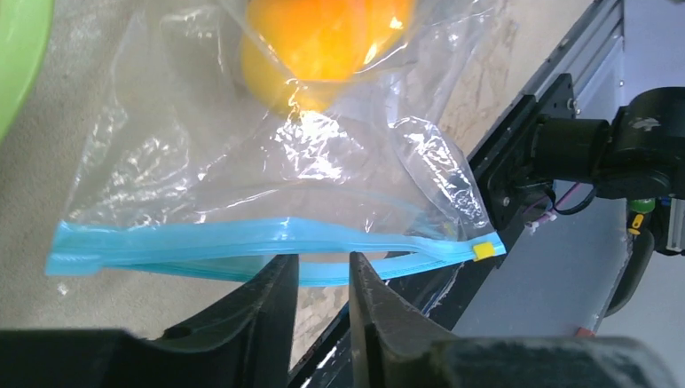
[request] Is distance camera to the surface at <498, 48> smaller than 14 cm? Return JSON.
[reply] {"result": false}
[request] Is distance camera to the surface at <144, 15> smaller than 8.5 cm? Return JSON.
[reply] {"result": false}
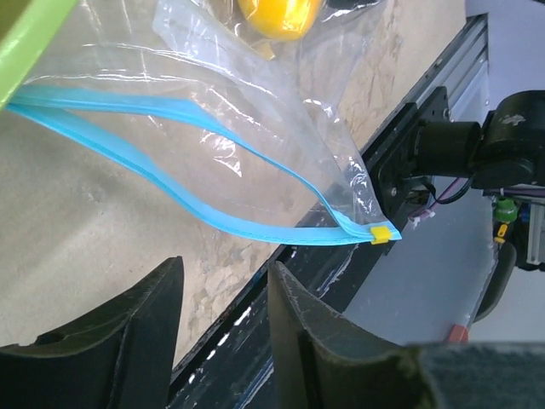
[request] Is distance camera to the surface at <69, 296> smaller than 30 cm? Return JSON.
[reply] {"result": true}
[request] Is distance camera to the surface at <185, 384> smaller than 45 cm? Return JSON.
[reply] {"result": true}
